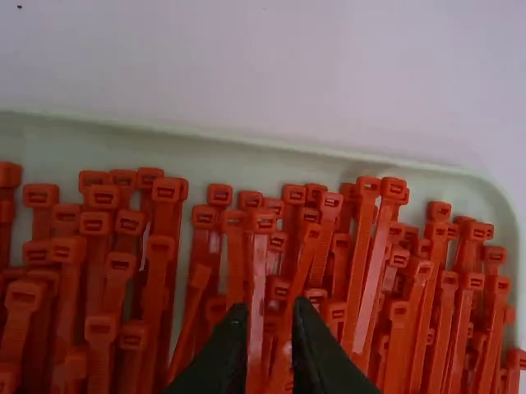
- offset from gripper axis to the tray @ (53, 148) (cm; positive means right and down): (-8, -4)
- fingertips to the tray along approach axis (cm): 4
